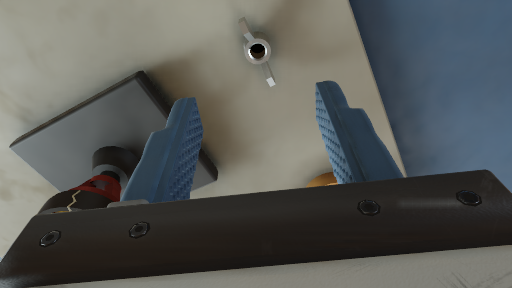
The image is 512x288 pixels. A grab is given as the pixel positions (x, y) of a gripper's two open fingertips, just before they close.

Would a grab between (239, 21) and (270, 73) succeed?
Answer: No

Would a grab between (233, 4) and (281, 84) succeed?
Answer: Yes

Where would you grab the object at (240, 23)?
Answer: [[229, 51], [286, 43]]

